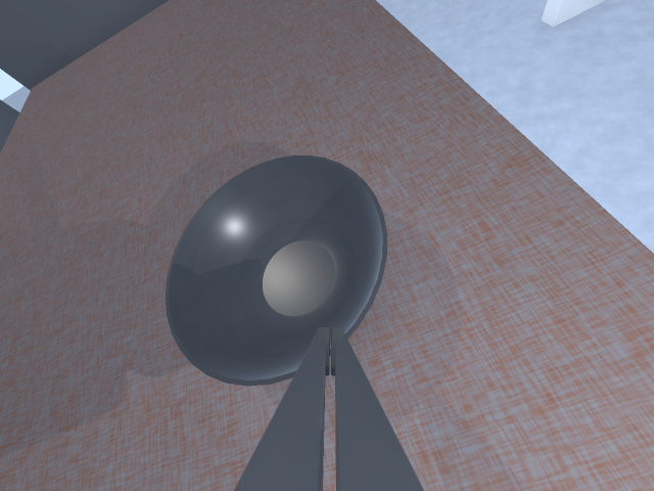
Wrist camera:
Input: Order the spot at (515,192) and the spot at (200,190) by distance to the camera: which is closest?
Output: The spot at (515,192)
Input: Camera-to-spot at (312,16) range?
Output: 46.1 cm
Input: Which would the camera see as farther away: the spot at (569,99) or the bowl located at (275,268)?
Output: The spot at (569,99)
